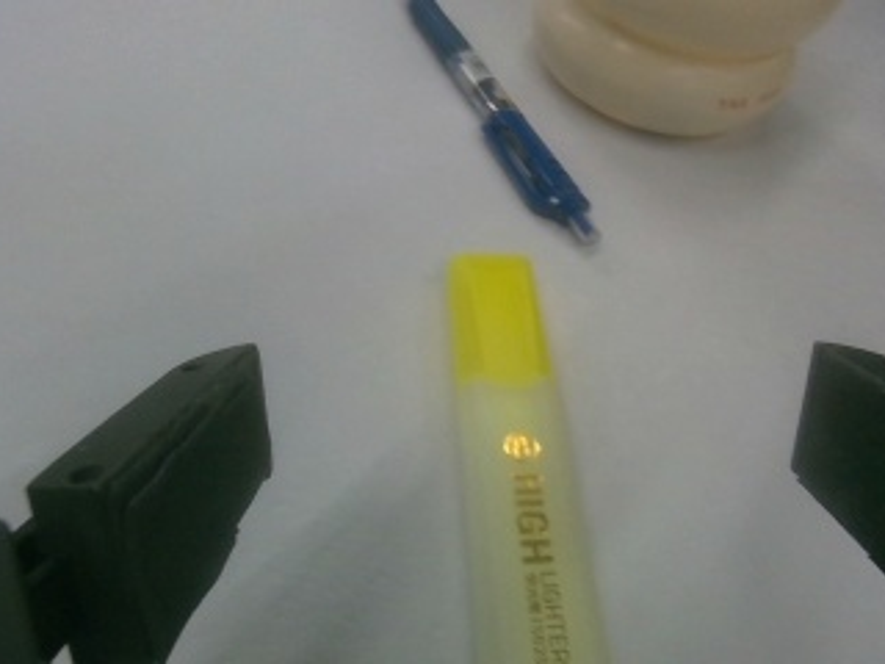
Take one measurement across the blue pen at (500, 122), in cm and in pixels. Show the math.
True span ≈ 1.5 cm
Edge pixels: (484, 135), (519, 108)
Apparent span = √((519 - 484)² + (135 - 108)²) = 44 px
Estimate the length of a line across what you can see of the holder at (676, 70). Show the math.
True span ≈ 8.8 cm
Edge pixels: (546, 69), (792, 69)
Apparent span = 792 - 546 = 246 px
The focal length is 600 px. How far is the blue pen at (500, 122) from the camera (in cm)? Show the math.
Depth = focal length × true span / apparent span = 600 × 1.5 / 44 = 20.5 cm
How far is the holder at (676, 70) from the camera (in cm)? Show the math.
Depth = focal length × true span / apparent span = 600 × 8.8 / 246 = 21.5 cm
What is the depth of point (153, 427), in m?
0.068
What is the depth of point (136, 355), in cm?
14.8
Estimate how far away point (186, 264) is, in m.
0.165
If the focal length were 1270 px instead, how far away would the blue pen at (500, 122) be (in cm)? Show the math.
Depth = focal length × true span / apparent span = 1270 × 1.5 / 44 = 43.3 cm
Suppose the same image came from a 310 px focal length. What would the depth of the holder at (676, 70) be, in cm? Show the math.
Depth = focal length × true span / apparent span = 310 × 8.8 / 246 = 11.1 cm
